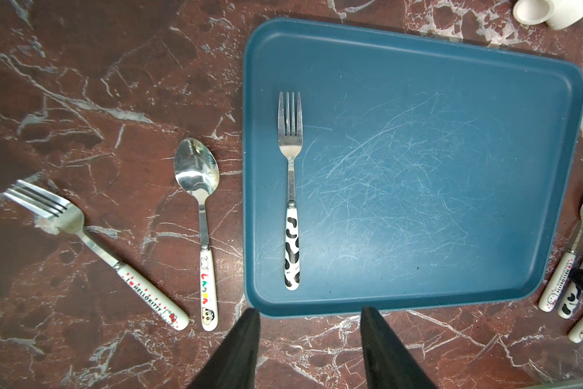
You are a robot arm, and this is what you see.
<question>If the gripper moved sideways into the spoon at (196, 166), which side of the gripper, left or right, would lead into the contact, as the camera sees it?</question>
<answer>left</answer>
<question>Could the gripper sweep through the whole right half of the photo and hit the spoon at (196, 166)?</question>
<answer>no</answer>
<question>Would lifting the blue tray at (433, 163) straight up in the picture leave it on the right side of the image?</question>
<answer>yes</answer>
